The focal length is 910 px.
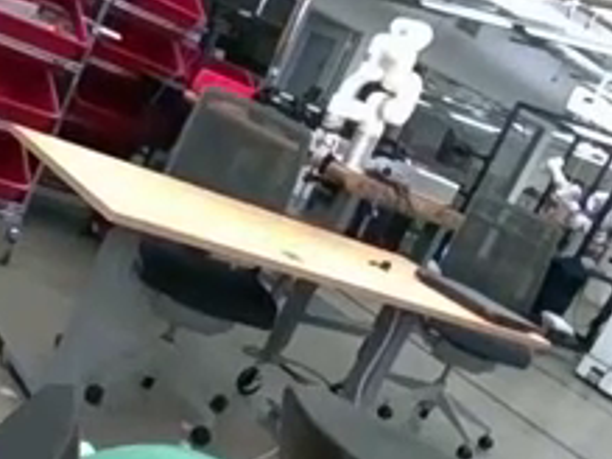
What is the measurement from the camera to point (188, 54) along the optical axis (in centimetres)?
435.7

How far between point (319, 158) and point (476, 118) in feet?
7.506

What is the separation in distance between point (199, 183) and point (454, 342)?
113.5cm

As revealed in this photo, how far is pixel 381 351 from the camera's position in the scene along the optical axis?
130.32 inches

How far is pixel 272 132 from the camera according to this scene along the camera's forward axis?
136.59 inches

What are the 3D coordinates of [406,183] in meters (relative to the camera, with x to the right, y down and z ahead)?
(0.371, -0.180, 3.772)

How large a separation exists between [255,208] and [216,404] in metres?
0.736

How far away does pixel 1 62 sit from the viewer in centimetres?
350.3

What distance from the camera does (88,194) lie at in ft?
7.240

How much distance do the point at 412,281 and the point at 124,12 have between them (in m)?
1.860

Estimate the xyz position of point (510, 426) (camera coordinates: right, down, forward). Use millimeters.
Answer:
(935, 947, 4608)

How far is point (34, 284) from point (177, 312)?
94.3cm

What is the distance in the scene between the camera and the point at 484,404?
472.2 centimetres

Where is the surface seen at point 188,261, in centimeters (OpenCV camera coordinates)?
(-38.9, 10.5, 293.5)

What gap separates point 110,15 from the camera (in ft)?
13.366

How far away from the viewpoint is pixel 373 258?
330.3cm

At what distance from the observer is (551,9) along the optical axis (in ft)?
18.712

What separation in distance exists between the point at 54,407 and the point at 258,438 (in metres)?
3.271
